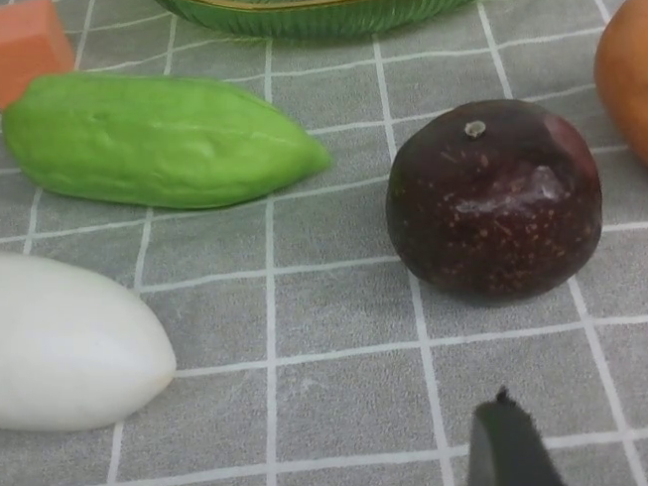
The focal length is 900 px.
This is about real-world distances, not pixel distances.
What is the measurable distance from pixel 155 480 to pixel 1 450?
5.4 centimetres

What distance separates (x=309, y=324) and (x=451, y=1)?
0.175m

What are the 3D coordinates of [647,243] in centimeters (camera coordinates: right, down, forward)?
(10.3, 0.0, 29.8)

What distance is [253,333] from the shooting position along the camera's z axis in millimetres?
293

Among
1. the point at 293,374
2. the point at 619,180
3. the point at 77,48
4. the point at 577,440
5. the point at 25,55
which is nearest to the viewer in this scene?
the point at 577,440

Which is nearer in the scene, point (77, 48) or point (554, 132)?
point (554, 132)

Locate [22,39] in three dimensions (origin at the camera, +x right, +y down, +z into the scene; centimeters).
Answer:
(-13.4, -9.1, 39.3)

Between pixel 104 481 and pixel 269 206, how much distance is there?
0.400 feet

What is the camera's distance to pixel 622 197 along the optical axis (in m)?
0.314

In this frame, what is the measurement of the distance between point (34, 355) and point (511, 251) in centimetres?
13.9

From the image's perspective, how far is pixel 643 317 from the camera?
10.86 inches

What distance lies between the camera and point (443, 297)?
0.291 meters

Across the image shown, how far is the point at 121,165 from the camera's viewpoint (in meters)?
0.319

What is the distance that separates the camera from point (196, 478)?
0.256 m

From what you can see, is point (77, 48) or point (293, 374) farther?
point (77, 48)

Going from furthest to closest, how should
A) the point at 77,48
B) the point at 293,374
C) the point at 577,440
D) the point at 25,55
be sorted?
the point at 77,48 → the point at 25,55 → the point at 293,374 → the point at 577,440

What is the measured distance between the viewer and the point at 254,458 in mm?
258

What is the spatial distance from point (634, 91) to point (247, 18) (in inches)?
6.81

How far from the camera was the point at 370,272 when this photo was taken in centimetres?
30.5

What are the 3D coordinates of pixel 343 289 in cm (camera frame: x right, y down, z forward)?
(0.7, 1.5, 30.0)

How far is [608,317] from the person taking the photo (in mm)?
278

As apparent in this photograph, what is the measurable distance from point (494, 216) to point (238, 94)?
11.3cm

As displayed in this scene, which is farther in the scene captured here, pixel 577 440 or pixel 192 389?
pixel 192 389
